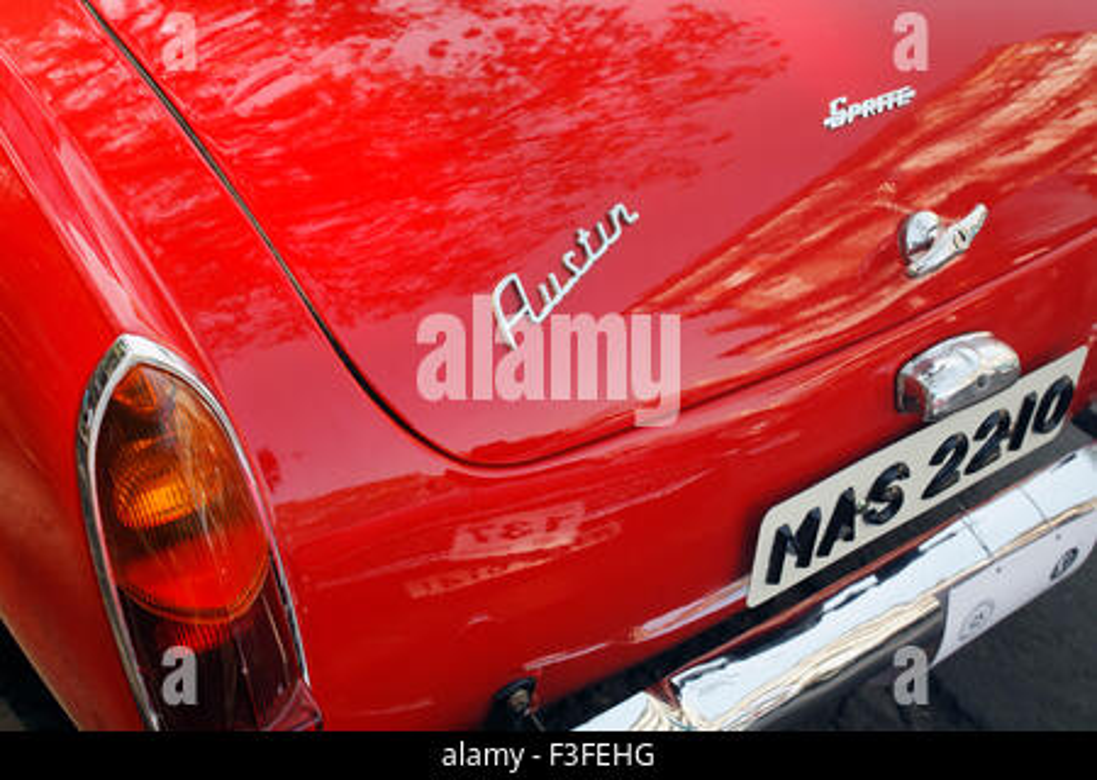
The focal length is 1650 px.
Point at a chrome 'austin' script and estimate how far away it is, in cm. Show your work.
Position in the image: (554, 283)
Opposite edges: (500, 325), (635, 213)
Apparent size = sqrt((635 - 500)^2 + (325 - 213)^2) = 175 px
Physical size ≈ 11.2 cm
Depth = focal length * physical size / apparent size = 1650 * 11.2 / 175 = 105.6 cm
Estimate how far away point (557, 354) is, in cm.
104.9
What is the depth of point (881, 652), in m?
1.196
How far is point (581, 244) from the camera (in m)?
1.075
